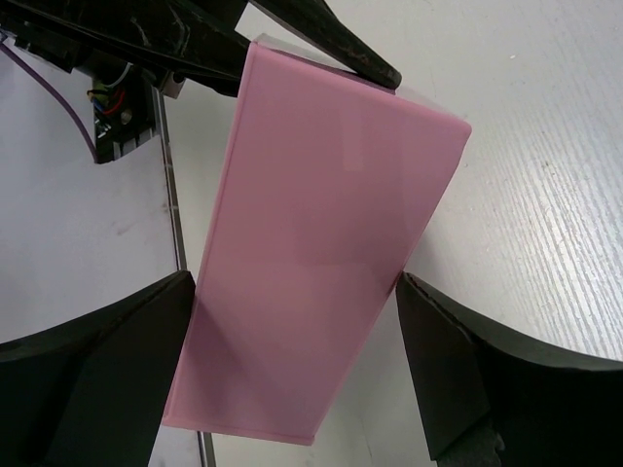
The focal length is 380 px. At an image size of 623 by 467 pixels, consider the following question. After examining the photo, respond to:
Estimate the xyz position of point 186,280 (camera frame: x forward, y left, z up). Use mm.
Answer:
(141, 47, -15)

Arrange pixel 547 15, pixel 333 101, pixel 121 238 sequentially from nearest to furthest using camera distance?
pixel 333 101
pixel 547 15
pixel 121 238

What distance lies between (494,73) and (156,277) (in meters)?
0.383

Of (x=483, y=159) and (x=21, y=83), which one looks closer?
(x=483, y=159)

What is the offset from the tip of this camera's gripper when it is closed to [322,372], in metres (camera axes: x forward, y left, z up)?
(0.014, -0.011, -0.040)

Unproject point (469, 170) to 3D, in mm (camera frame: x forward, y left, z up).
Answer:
(292, -122, 53)

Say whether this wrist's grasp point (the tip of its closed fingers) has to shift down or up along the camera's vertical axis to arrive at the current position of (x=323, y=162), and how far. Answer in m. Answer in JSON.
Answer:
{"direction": "up", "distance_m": 0.040}

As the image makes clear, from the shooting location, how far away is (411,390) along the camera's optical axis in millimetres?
288

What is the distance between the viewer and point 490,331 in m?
0.089

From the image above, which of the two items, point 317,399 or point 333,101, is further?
point 317,399

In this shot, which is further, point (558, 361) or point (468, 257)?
point (468, 257)

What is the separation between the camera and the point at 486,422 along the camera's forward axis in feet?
0.251

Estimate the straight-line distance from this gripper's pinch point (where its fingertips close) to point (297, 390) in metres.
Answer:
0.052

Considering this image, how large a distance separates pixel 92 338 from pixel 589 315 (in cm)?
28.1

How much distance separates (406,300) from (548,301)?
0.572 feet

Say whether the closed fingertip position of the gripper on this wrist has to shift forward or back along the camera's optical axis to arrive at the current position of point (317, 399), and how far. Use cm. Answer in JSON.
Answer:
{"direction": "forward", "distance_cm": 2.1}

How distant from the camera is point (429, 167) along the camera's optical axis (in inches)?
4.74

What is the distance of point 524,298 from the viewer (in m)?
0.263

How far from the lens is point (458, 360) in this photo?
0.296 feet

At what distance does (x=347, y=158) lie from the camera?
11.6 cm

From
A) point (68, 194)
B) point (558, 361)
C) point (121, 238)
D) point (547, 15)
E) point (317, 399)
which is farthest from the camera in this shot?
point (68, 194)

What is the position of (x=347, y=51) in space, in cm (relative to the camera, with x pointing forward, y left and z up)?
(11.9, -1.1, 5.9)

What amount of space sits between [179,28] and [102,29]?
0.021 m

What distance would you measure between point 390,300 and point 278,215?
205mm

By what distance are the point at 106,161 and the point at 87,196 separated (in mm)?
55

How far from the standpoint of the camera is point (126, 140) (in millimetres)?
482

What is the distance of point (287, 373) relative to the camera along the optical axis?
0.161 metres
